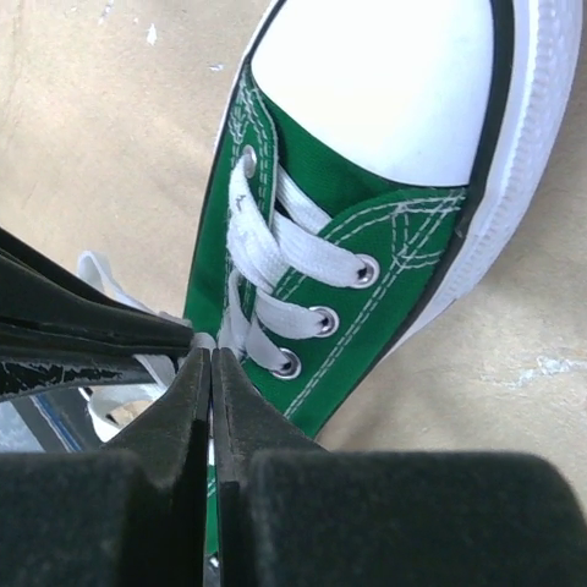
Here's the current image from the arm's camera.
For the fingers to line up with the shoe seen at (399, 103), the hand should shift 42 mm right.
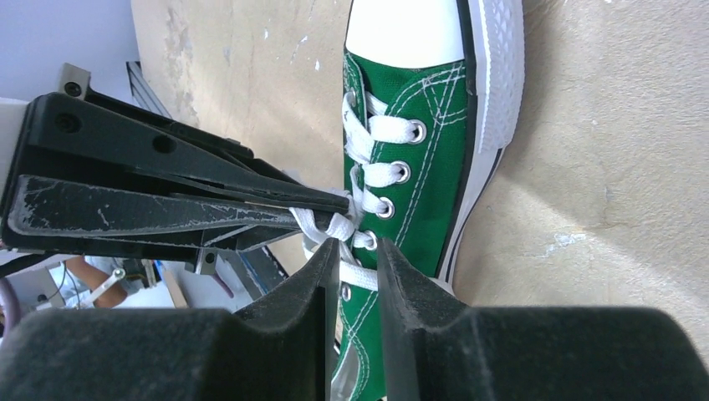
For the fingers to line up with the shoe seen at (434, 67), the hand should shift 29 mm right.
